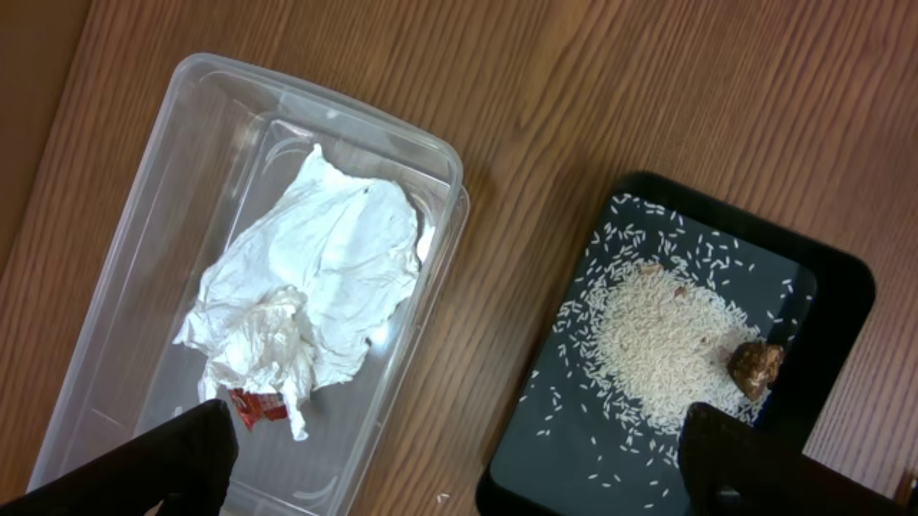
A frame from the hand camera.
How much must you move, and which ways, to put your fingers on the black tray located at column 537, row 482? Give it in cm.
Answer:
right: 6.3 centimeters, down: 24.1 centimeters and forward: 18.6 centimeters
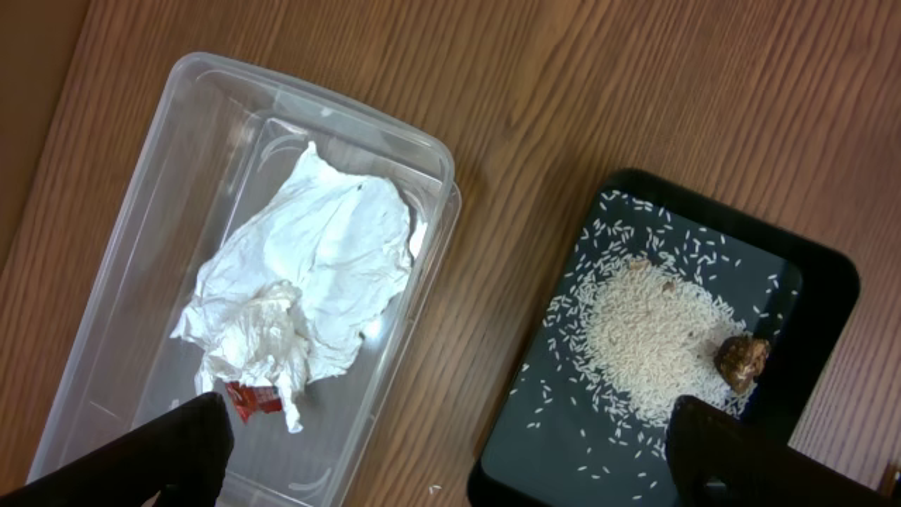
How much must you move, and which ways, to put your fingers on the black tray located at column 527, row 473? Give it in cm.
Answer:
right: 6.3 centimeters, down: 24.1 centimeters and forward: 18.6 centimeters
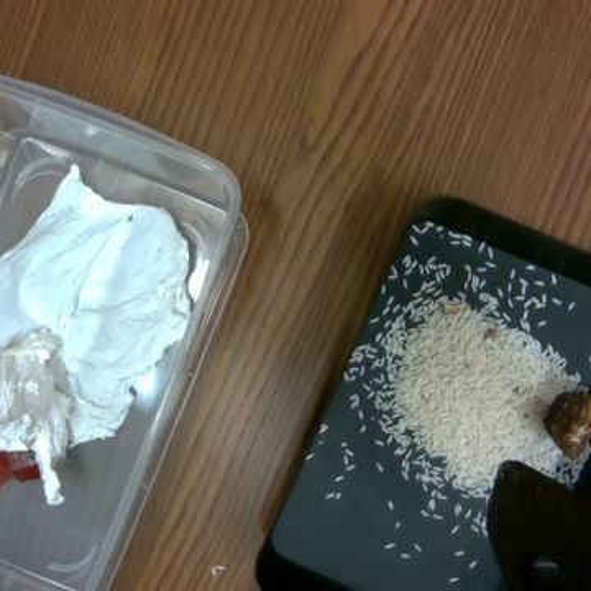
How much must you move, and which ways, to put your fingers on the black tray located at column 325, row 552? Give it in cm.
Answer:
right: 6.3 centimeters, down: 24.1 centimeters and forward: 18.6 centimeters
